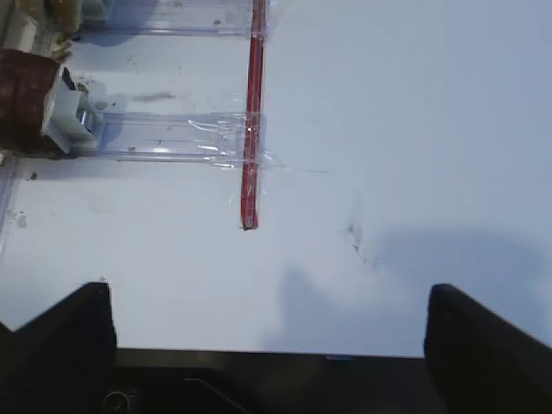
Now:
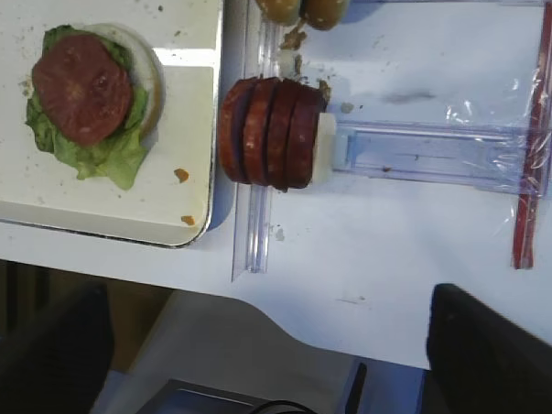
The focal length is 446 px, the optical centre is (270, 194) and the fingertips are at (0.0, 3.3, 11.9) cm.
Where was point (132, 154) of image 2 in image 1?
out of view
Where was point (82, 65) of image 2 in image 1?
out of view
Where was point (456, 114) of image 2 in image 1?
[191, 109]
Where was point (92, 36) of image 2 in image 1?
out of view
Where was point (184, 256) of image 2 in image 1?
out of view
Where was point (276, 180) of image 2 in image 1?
[7, 132]
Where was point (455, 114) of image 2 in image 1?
[190, 109]
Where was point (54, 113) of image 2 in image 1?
out of view
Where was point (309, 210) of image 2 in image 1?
[58, 194]
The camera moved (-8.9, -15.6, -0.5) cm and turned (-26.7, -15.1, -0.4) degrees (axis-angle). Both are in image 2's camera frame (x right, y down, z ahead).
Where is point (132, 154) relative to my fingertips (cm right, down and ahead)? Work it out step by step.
In image 1: out of view, so can't triangulate
Depth ≈ 31.8 cm
Right of the camera = (x - centre x) × depth / focal length = (132 - 270) × 31.8 / 446 = -9.8 cm
Down from the camera = (y - centre y) × depth / focal length = (154 - 194) × 31.8 / 446 = -2.9 cm
From the fingertips = (right, down, depth) - fingertips = (-9.8, -2.9, 31.8) - (0.0, 3.3, 11.9) = (-9.8, -6.2, 19.9) cm
Between the fingers? no
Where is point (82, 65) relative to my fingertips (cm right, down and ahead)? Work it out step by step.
In image 1: out of view, so can't triangulate
Depth ≈ 30.5 cm
Right of the camera ≈ -12.7 cm
Down from the camera ≈ -8.7 cm
From the fingertips = (right, down, depth) - fingertips = (-12.7, -8.7, 30.5) - (0.0, 3.3, 11.9) = (-12.7, -12.0, 18.6) cm
Between the fingers? no
